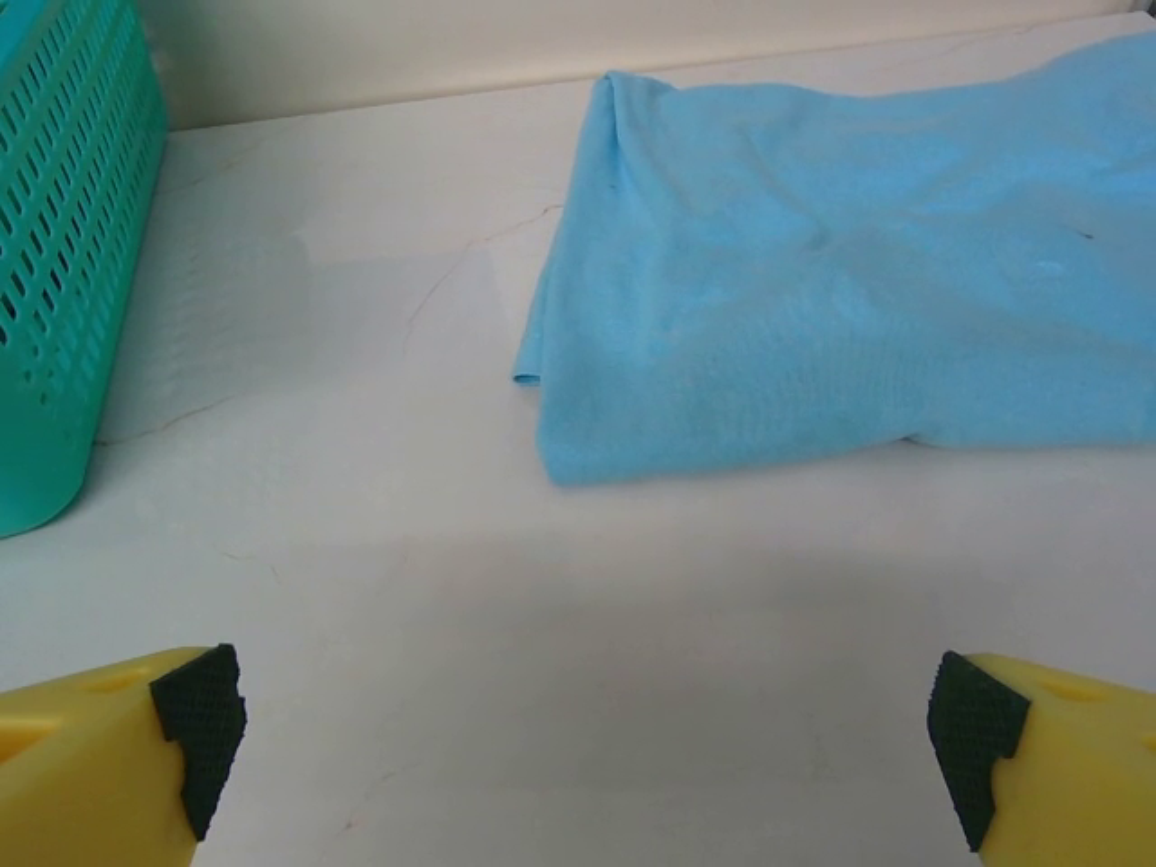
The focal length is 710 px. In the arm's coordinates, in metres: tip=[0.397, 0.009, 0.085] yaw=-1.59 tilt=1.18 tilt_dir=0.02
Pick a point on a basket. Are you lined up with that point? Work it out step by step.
Basket: at (82, 109)
Where the gripper would land if it went straight down: (618, 817)
Gap right in the image ≈ -0.186 m
Gap up in the image ≈ 0.222 m
Image right, in the arm's axes = (cos(yaw), sin(yaw)) = (cos(-1.59), sin(-1.59)) = (-0.019, -1.000)
Image up, in the arm's axes = (-sin(yaw), cos(yaw)) = (1.000, -0.019)
Move = gap right × image right + gap up × image up = -0.186 × (-0.019, -1.000) + 0.222 × (1.000, -0.019) = (0.226, 0.182) m
New position = tip + move = (0.397, 0.009) + (0.226, 0.182) = (0.623, 0.191) m
Distance to move = √(0.226² + 0.182²) = 0.290 m
Lined up (within 0.02 m)? 0.290 ≥ 0.02, so no
